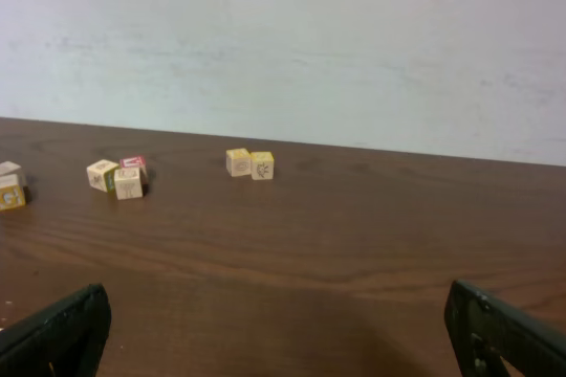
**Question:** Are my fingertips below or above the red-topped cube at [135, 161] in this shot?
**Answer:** below

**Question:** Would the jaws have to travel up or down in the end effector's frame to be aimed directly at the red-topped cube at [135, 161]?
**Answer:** down

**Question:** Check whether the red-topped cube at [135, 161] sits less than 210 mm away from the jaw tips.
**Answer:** no

